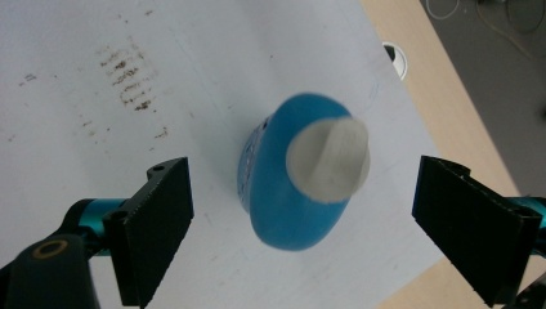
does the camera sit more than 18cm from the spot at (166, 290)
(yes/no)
Yes.
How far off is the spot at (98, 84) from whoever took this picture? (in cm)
27.1cm.
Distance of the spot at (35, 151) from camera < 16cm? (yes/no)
No.
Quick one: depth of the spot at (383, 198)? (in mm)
318mm.
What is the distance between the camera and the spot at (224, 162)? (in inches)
11.4in.
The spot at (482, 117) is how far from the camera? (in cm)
108.5cm.
